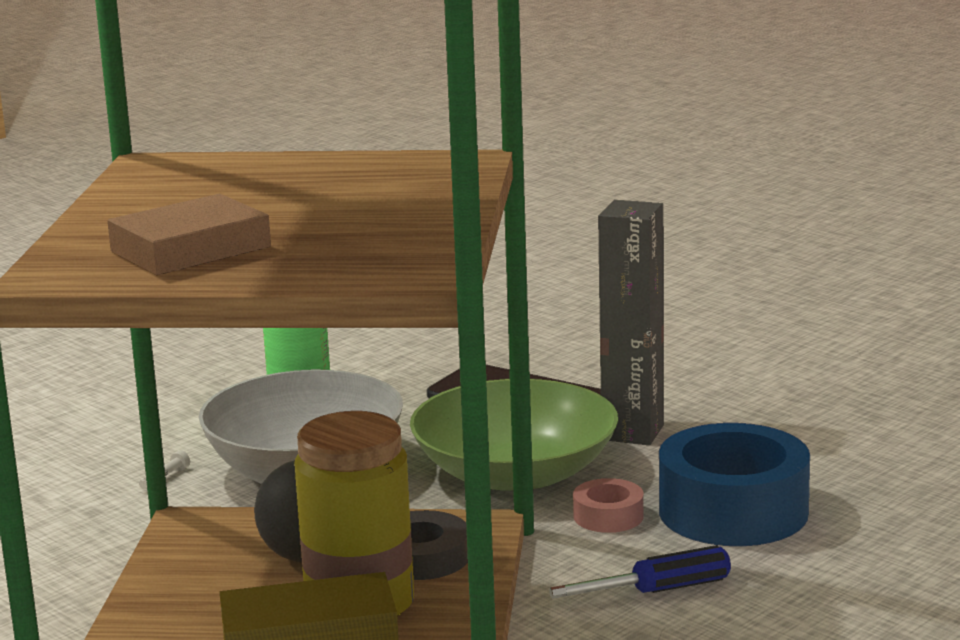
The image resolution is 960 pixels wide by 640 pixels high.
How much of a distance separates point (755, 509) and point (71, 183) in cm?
119.4

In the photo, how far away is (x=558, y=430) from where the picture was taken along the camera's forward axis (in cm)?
154.9

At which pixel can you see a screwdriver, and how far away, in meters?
[661, 573], 1.313 meters

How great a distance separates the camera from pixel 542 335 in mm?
1784

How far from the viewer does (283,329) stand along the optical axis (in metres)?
1.577

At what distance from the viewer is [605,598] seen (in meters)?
1.318

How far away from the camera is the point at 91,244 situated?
115.1cm

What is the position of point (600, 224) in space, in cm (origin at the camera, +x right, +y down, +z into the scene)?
(9.3, -7.4, 149.6)

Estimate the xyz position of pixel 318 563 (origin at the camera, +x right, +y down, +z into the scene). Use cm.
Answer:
(-10.4, 15.6, 124.2)

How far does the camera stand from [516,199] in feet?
4.325

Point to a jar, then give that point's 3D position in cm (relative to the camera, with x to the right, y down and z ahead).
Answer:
(355, 500), at (-7.8, 11.3, 121.8)

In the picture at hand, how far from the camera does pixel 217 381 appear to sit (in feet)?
5.602

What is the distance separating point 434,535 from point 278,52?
5.548ft

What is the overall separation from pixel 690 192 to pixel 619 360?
68.9 centimetres

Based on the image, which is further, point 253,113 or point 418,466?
point 253,113

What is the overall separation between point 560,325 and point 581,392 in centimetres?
26.4

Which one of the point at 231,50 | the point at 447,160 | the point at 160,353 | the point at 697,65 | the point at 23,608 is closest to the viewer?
the point at 23,608

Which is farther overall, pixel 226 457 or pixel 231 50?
pixel 231 50

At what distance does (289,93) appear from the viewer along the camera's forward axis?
8.810ft
